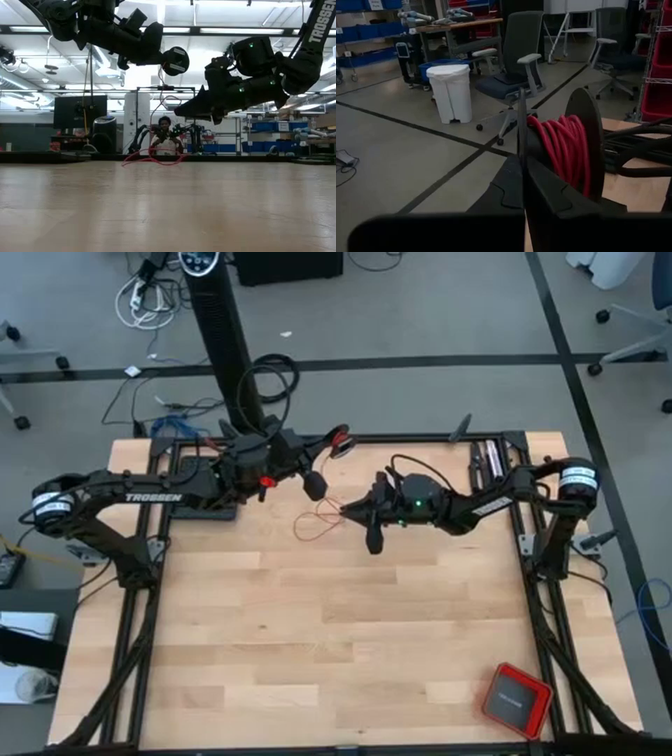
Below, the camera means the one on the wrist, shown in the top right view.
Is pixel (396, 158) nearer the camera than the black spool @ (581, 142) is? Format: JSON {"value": false}
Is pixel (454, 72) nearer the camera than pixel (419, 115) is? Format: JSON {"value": true}
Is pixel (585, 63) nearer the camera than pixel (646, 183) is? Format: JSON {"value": false}
